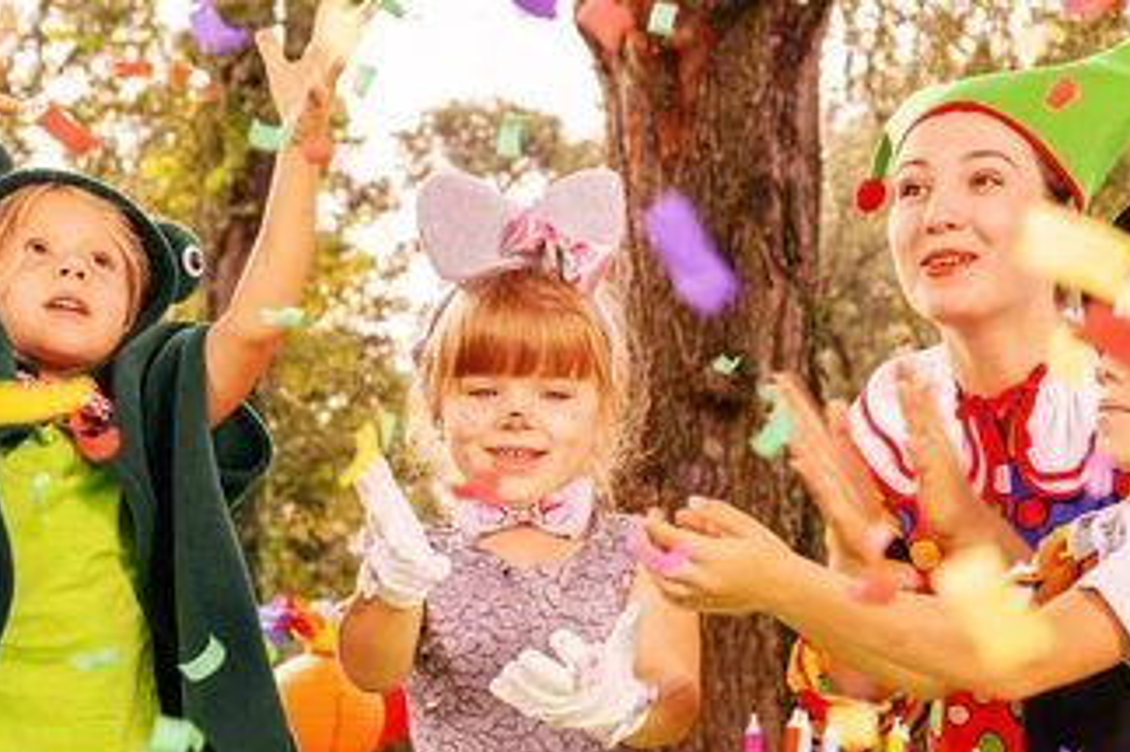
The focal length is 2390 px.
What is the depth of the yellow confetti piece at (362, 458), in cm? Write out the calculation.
Endpoints: (373, 422), (348, 487)
Real span ≈ 8.9 cm
Span in the image = √((373 − 348)² + (487 − 422)²) = 70 px
Depth = focal length × real span / span in the image = 2390 × 8.9 / 70 = 303.9 cm
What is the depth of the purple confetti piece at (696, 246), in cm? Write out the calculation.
Endpoints: (653, 200), (722, 313)
Real span ≈ 32.9 cm
Span in the image = √((722 − 653)² + (313 − 200)²) = 132 px
Depth = focal length × real span / span in the image = 2390 × 32.9 / 132 = 595.7 cm
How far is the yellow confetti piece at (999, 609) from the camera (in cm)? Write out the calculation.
Endpoints: (955, 554), (1029, 662)
Real span ≈ 14.6 cm
Span in the image = √((1029 − 955)² + (662 − 554)²) = 131 px
Depth = focal length × real span / span in the image = 2390 × 14.6 / 131 = 266.4 cm
